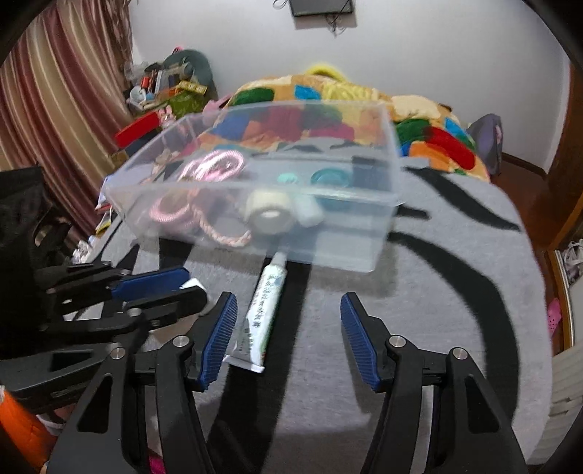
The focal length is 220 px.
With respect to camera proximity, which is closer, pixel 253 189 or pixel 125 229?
pixel 253 189

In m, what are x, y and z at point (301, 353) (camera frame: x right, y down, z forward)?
(0.010, 0.067, 0.124)

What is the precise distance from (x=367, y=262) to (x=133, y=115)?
2.108 metres

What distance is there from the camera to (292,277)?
16.0cm

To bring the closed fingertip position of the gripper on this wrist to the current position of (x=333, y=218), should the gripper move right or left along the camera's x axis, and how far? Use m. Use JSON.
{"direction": "right", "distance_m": 0.025}

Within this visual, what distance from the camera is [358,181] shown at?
21.8 cm

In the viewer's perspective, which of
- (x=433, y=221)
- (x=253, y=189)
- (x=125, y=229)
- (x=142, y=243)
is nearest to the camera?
(x=253, y=189)

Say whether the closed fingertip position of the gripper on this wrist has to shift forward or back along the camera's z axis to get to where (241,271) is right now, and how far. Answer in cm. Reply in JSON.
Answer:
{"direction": "forward", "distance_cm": 4.2}

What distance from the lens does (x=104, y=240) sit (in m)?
0.230

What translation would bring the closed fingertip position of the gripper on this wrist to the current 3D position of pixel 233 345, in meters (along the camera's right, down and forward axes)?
(-0.035, 0.030, 0.002)

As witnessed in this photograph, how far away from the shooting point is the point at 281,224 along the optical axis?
138 millimetres

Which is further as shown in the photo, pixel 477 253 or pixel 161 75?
pixel 161 75

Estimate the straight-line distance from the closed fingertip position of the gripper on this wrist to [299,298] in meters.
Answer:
0.022

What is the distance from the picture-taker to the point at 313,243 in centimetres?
14.4

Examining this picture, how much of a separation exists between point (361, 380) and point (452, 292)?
0.292 ft

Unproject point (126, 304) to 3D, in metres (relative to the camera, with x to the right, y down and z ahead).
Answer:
(-0.085, 0.034, 0.096)

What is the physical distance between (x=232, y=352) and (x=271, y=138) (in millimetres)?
232

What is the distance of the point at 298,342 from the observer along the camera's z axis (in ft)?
0.424

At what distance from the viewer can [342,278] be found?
154 mm

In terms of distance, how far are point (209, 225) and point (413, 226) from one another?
0.166 meters

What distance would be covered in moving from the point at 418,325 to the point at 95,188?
1897mm

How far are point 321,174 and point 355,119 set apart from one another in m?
0.077

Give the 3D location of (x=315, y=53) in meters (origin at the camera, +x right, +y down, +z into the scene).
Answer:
(0.204, -1.287, 1.131)

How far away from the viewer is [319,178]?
0.656ft

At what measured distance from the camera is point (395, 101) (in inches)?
23.62

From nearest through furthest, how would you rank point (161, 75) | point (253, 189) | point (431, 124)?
point (253, 189) → point (431, 124) → point (161, 75)

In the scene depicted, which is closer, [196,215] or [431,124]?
[196,215]
